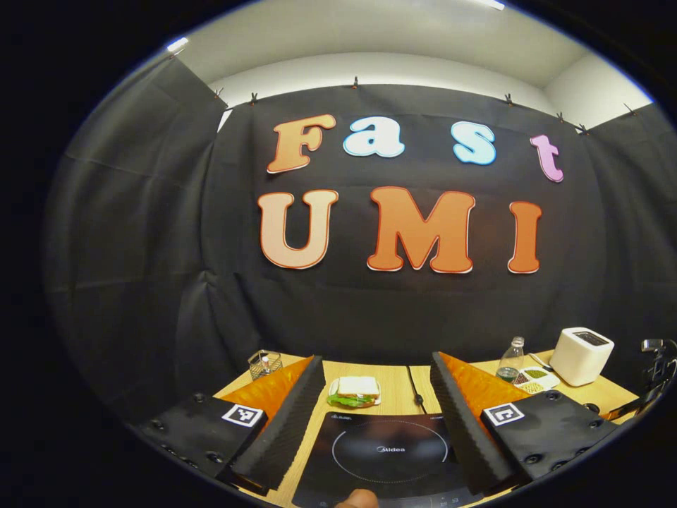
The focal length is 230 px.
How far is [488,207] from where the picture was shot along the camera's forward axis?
68.2 centimetres

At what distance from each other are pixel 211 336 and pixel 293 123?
1.142 m

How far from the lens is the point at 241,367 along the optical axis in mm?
873

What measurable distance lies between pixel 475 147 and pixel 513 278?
0.624 meters

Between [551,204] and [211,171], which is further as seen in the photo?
[211,171]

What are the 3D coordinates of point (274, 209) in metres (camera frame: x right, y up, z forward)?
(-0.259, 0.198, 0.863)

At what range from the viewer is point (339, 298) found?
2.620 feet

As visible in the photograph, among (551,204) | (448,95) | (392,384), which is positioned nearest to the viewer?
(392,384)

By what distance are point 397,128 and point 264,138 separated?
2.021 ft

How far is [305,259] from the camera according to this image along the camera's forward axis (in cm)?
82.8

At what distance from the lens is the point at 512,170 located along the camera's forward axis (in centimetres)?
65.4

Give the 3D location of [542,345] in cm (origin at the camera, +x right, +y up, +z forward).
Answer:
(88.8, -47.5, 60.8)

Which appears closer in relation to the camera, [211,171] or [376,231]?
[376,231]

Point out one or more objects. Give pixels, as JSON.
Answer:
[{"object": "cooktop", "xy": [386, 451]}]

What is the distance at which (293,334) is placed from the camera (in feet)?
2.802

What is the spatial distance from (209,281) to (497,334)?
121.9 centimetres

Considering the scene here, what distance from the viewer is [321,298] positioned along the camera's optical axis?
0.814 m

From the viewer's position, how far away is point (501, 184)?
66.8 cm
